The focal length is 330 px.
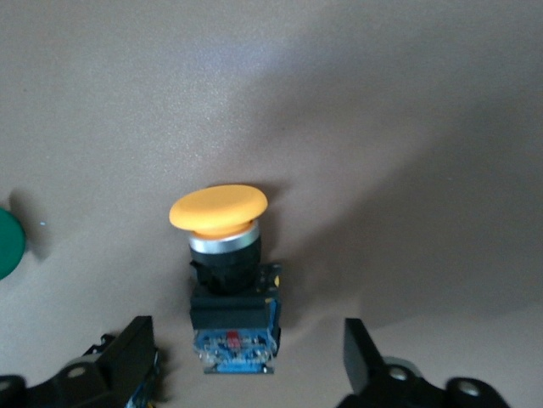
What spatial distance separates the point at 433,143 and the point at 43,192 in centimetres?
18.3

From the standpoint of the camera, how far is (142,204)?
158mm

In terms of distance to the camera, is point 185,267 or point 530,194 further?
point 185,267

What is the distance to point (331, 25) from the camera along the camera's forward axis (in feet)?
0.42

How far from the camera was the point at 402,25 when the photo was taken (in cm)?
12.4

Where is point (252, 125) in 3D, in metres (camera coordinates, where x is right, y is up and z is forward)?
(-0.009, 0.034, 0.141)

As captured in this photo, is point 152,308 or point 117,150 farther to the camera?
point 152,308

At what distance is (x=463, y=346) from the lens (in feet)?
0.53

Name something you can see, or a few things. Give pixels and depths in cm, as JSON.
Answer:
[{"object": "yellow button", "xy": [223, 272], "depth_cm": 12.9}]

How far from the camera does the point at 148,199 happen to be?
0.16 m

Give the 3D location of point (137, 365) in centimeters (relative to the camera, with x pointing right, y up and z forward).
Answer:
(-5.5, -6.5, 13.2)

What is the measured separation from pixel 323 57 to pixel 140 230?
0.12 meters

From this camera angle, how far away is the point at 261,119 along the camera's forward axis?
5.50 inches

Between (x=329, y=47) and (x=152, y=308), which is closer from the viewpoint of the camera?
(x=329, y=47)

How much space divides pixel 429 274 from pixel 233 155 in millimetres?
105

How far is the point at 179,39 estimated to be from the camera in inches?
5.29

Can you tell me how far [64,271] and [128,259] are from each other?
39 millimetres

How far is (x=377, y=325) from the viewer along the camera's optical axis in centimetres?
16.2
